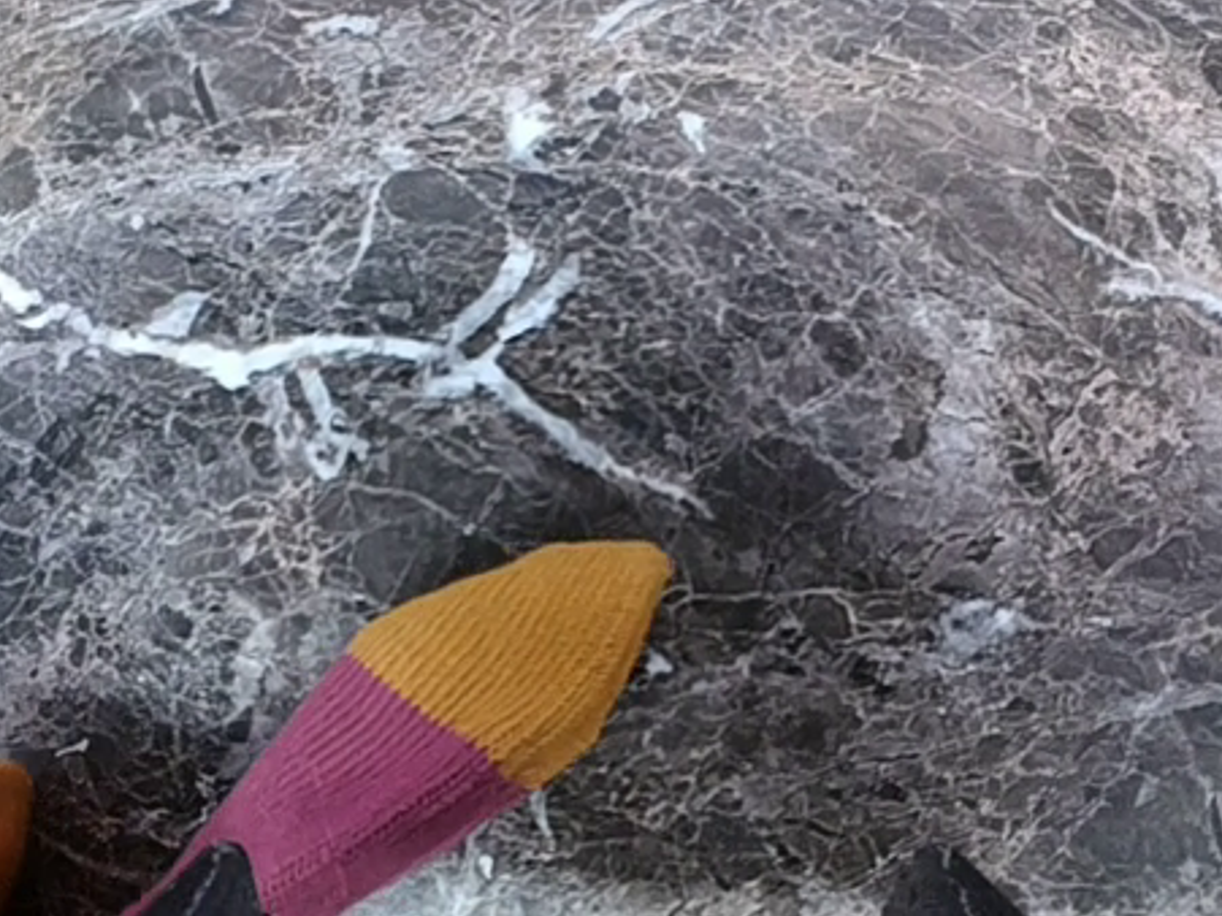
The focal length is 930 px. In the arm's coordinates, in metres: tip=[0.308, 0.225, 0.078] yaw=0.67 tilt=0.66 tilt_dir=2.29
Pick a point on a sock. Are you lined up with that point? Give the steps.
Sock: pixel (478, 687)
Where the gripper would land, going straight down: (597, 751)
Offset right in the image ≈ -0.018 m
Offset up in the image ≈ 0.010 m
Image right, in the arm's axes = (cos(yaw), sin(yaw)) = (cos(0.67), sin(0.67)) = (0.784, 0.621)
Image up, in the arm's axes = (-sin(yaw), cos(yaw)) = (-0.621, 0.784)
Move = offset right * image right + offset up * image up = -0.018 * (0.784, 0.621) + 0.010 * (-0.621, 0.784) = (-0.020, -0.003) m
Target = tip + move = (0.308, 0.225) + (-0.020, -0.003) = (0.288, 0.222) m
Distance to move = sqrt((-0.020)^2 + (-0.003)^2) = 0.02022 m
Lined up (within 0.02 m)? 0.02022 >= 0.02, so no
